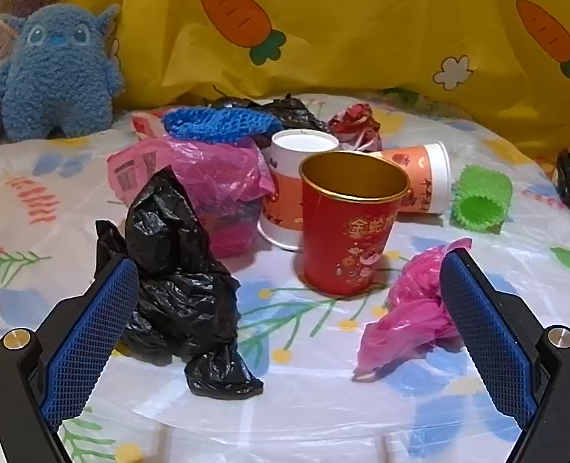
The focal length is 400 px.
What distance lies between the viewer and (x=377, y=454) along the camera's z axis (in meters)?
0.171

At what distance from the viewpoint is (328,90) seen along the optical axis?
1.979 ft

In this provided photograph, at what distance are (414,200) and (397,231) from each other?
0.102 feet

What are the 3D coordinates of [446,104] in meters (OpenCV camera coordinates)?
(0.278, -0.208, 0.615)

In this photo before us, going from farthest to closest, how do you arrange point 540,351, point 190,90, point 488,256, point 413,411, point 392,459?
1. point 190,90
2. point 488,256
3. point 413,411
4. point 392,459
5. point 540,351

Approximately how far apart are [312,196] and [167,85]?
38.1cm

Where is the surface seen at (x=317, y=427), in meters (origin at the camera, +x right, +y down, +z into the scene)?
(0.016, 0.101, 0.185)

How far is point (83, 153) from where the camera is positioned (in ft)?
1.446

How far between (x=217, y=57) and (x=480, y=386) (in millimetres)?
550

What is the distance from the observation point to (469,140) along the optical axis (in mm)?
494

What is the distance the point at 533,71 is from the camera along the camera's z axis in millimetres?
575

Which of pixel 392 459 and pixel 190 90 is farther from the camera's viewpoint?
pixel 190 90

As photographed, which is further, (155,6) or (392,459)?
(155,6)

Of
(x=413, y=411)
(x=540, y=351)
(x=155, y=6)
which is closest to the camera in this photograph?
(x=540, y=351)

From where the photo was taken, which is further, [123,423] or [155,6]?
[155,6]

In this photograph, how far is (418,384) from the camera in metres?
0.207

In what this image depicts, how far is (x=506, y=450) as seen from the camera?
0.534 ft

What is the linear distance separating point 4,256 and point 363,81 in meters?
0.539

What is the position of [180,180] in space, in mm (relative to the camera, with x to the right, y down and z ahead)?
(-61, -28, 225)

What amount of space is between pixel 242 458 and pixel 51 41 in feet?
1.736

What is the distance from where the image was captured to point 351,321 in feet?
0.828

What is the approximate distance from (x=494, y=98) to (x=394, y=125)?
24.0cm

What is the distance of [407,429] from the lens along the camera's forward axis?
182 mm
